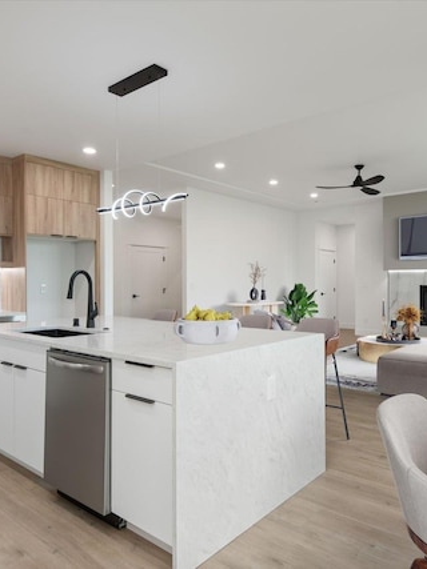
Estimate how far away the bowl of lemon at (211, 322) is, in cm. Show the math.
Edge pixels: (176, 321), (238, 332)
True size ≈ 32.5 cm
Size in pixels = √((238 − 176)² + (332 − 321)²) = 63 px
Focal length ≈ 430 px
Depth = focal length × true size / size in pixels = 430 × 32.5 / 63 = 221.8 cm
